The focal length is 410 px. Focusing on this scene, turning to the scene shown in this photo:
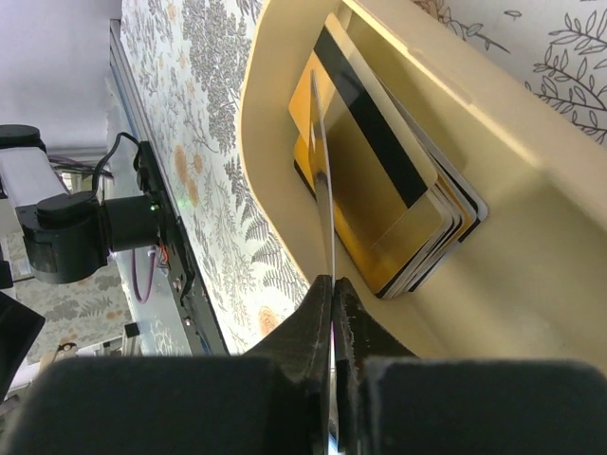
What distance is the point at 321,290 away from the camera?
12.1cm

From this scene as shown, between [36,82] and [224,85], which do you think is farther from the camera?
[36,82]

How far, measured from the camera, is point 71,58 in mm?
631

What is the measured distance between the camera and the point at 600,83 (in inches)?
4.14

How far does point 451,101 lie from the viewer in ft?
0.470

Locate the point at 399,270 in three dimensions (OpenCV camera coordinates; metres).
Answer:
(0.038, 0.017, 0.158)

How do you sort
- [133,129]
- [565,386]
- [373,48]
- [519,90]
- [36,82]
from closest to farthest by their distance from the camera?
[565,386] < [519,90] < [373,48] < [133,129] < [36,82]

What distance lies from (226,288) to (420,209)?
0.277 meters

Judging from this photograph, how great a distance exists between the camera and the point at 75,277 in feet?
1.471

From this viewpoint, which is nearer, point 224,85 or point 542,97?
point 542,97

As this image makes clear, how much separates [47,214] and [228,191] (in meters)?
0.206

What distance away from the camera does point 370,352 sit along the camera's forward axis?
0.078m

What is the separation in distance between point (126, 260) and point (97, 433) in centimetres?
88.5

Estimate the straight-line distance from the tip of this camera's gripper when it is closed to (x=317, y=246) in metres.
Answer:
0.035

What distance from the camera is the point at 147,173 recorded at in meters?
0.527

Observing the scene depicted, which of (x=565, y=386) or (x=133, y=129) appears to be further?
(x=133, y=129)

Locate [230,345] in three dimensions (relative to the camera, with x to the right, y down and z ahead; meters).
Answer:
(-0.070, 0.115, 0.405)

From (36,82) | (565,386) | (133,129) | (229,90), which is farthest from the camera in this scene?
(36,82)

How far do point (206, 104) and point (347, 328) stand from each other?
11.89 inches

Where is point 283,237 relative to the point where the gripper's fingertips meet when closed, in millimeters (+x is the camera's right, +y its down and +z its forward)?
(-20, -16, 31)

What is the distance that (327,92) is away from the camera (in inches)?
6.89

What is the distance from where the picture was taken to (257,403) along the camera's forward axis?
0.103ft

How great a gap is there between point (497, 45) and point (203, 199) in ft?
1.031

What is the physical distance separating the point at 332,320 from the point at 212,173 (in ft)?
0.942

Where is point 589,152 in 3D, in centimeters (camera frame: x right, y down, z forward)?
(6.6, -1.8, 9.0)

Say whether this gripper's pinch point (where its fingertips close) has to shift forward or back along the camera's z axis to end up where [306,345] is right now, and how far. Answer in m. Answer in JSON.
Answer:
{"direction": "back", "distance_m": 0.068}

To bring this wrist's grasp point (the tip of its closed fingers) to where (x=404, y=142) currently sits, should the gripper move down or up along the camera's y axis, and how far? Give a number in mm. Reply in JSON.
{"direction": "up", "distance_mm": 50}
